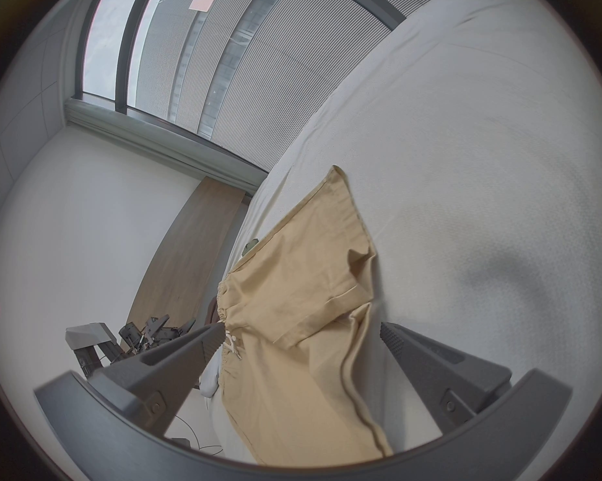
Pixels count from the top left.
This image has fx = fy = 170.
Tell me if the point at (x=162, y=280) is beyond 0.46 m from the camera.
yes
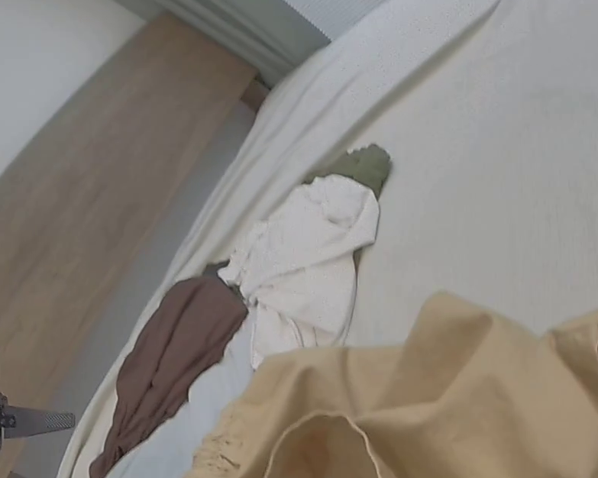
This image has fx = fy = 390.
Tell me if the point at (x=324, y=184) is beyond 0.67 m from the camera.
no
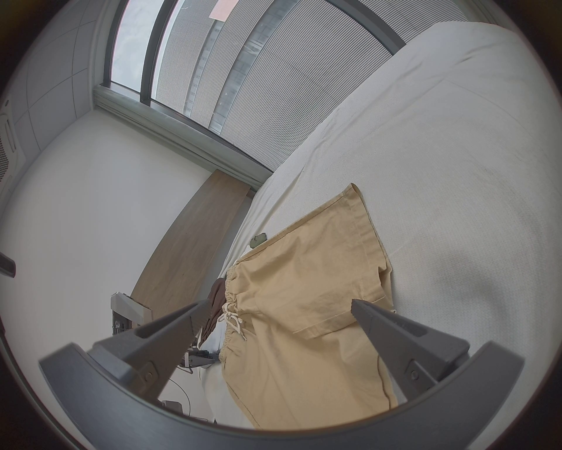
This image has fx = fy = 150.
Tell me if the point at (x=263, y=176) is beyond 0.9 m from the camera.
yes
